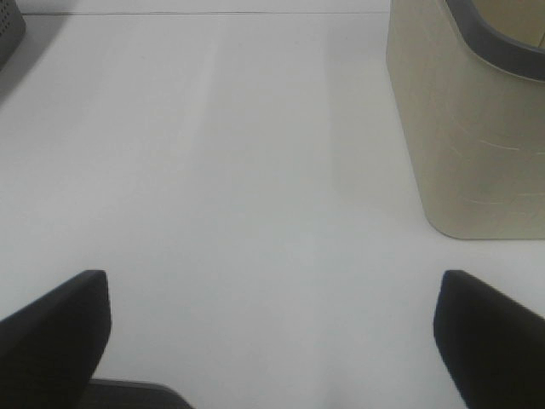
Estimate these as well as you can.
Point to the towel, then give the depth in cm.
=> No towel in view, so I can't say.
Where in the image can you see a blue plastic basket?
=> I can't tell, because I don't see any blue plastic basket.
Give me the depth of the beige bin.
=> 31.7 centimeters
